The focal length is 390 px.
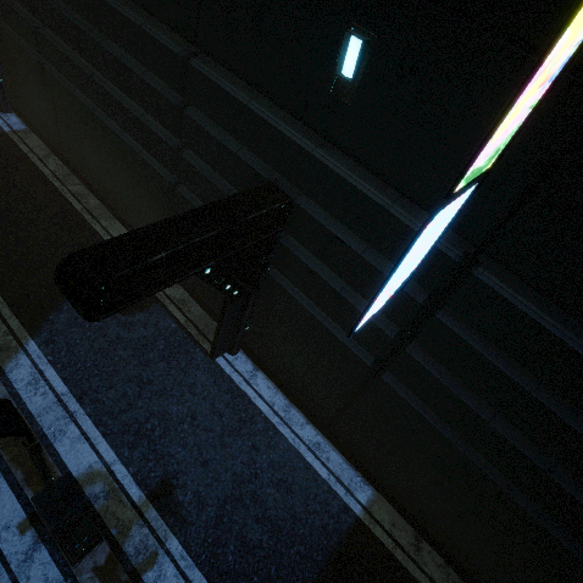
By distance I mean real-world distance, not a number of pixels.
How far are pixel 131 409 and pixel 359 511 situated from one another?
5.26 meters

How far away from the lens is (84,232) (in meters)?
11.2

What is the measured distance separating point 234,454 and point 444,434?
4327mm

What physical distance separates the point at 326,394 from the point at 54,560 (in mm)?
5469

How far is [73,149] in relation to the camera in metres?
12.1

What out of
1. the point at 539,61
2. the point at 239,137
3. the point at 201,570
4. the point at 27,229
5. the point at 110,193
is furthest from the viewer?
the point at 110,193

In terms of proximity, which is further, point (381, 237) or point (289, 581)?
point (289, 581)

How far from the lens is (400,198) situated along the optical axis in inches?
220

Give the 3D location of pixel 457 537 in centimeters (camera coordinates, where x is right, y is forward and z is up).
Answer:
(332, 804, -481)

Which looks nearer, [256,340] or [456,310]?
[456,310]

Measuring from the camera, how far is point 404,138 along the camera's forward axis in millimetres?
5030

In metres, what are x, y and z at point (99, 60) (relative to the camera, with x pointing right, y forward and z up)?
(-4.35, 8.60, 5.28)

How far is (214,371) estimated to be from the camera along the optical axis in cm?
963

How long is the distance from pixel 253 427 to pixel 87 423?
133 inches

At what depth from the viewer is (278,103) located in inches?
241

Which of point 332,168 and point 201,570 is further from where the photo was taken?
point 201,570

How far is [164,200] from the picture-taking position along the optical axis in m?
9.42

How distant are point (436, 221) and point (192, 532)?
709 centimetres

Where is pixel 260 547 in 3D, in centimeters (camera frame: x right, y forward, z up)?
(-55, 770, -471)

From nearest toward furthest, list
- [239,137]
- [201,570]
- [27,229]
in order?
[239,137] < [201,570] < [27,229]

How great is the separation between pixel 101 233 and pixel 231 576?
8944mm

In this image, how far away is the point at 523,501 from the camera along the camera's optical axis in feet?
20.7

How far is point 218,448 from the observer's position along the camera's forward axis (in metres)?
8.58
